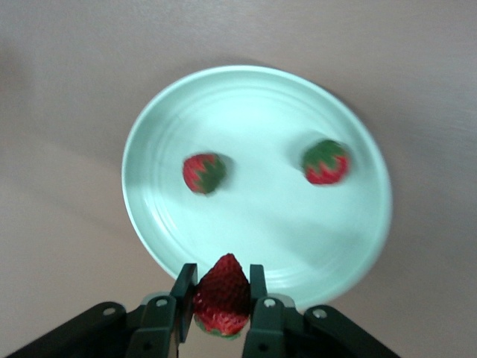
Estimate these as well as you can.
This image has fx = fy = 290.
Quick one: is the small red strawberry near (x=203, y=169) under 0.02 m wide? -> No
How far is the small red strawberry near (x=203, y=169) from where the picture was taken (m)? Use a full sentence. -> The small red strawberry near (x=203, y=169) has a depth from the camera of 0.20 m.
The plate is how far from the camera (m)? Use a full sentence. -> The depth of the plate is 0.23 m.
